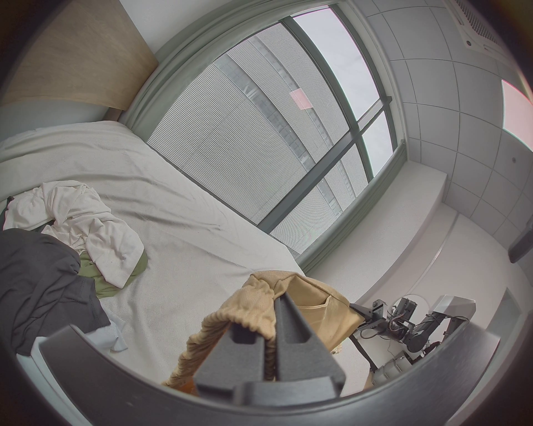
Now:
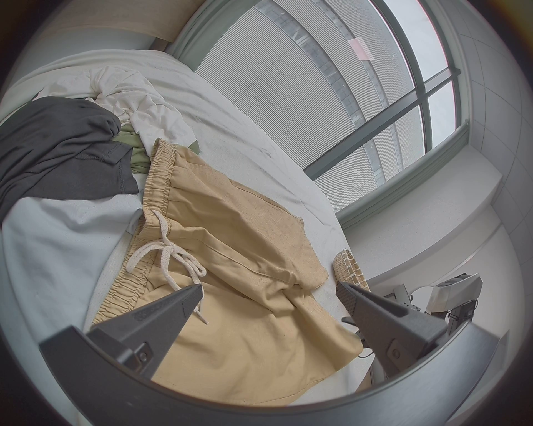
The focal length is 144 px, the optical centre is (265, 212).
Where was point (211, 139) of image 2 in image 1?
[158, 238]
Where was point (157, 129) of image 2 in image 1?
[109, 251]
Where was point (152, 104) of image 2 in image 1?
[101, 225]
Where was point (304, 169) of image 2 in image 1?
[261, 222]
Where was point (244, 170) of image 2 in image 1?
[191, 262]
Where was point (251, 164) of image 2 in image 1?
[198, 251]
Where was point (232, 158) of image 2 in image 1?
[179, 253]
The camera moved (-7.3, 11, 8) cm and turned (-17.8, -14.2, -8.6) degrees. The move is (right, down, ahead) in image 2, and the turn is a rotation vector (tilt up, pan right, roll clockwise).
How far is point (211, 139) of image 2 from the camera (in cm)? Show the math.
Match in image 1: (158, 238)
Lens distortion: too large to triangulate
Depth ≈ 35.4 cm
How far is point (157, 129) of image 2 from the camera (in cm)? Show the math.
Match in image 1: (109, 251)
Lens distortion: too large to triangulate
Depth ≈ 19.6 cm
